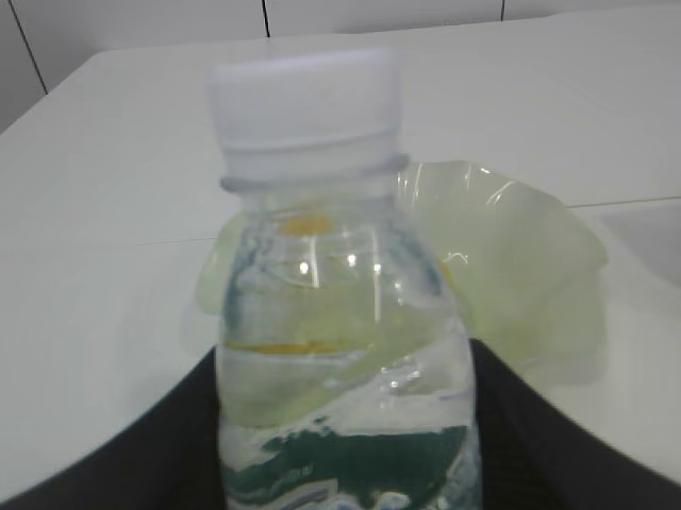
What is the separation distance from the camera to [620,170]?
460mm

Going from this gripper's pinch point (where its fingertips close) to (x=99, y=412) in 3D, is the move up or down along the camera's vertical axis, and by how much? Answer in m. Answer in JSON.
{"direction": "down", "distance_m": 0.062}

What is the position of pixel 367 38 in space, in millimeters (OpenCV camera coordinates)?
(43, -326, 862)

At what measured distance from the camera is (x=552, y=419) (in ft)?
0.276

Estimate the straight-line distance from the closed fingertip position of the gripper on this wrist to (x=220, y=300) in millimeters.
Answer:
179

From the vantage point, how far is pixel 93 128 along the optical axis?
62.9cm

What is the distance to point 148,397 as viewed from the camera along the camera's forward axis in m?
0.288

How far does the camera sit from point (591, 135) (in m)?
0.520

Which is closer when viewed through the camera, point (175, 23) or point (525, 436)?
point (525, 436)

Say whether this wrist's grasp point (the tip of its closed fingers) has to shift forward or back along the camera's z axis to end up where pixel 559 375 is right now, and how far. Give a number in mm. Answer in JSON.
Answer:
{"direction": "forward", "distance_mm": 160}

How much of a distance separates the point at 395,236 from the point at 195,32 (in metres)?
0.674

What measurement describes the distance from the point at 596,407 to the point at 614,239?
0.520 ft

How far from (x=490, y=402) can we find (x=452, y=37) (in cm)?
84.1

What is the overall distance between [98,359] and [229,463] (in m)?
0.252

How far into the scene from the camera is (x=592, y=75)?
2.140ft

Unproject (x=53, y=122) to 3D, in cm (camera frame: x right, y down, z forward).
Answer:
(-35.6, -14.2, 65.3)

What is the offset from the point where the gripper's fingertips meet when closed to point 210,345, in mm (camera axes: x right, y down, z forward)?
(-81, 34, 196)

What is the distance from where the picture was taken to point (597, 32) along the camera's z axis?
2.611 feet

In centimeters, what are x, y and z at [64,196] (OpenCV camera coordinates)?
(-25.9, -3.9, 49.3)

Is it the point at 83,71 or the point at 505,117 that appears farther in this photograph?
the point at 83,71

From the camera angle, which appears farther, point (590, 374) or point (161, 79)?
point (161, 79)

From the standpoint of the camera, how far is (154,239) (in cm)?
42.0

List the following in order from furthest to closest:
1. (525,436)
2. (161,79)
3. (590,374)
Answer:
(161,79)
(590,374)
(525,436)

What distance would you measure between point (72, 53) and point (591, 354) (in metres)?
0.908

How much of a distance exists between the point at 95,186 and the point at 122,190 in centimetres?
3.4

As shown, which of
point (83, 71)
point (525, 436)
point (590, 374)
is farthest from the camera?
point (83, 71)

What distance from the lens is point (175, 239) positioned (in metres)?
0.418
